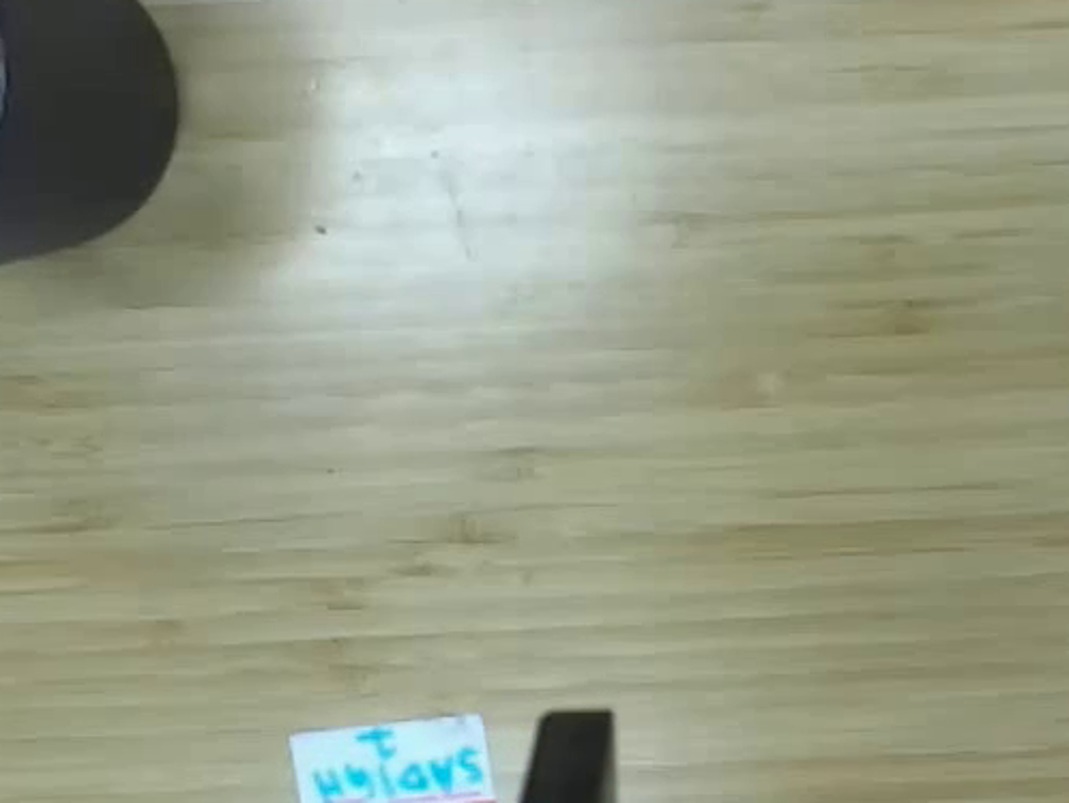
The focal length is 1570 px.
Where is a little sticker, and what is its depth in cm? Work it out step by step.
Position in the image: (400, 799)
Endpoints: (302, 801), (490, 781)
Apparent size = sqrt((490 - 302)**2 + (801 - 781)**2) = 189 px
True size ~ 5.0 cm
Depth = focal length * true size / apparent size = 1570 * 5.0 / 189 = 41.5 cm
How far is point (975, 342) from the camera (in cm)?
39.0
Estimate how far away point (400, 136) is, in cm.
37.6
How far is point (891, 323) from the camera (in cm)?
38.9
